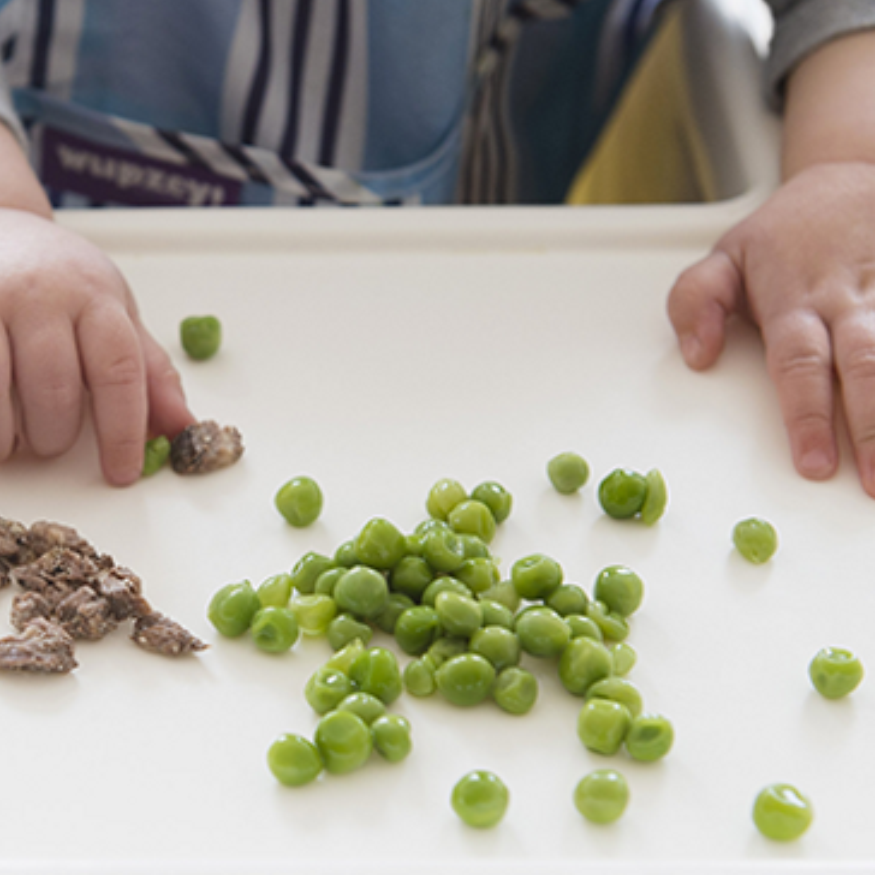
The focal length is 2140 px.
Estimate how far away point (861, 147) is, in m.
0.443
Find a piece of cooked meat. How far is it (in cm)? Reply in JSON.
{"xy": [32, 650], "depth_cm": 34.0}
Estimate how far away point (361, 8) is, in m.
0.509
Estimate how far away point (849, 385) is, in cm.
39.5
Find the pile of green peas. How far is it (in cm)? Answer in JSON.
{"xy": [441, 633], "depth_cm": 34.9}
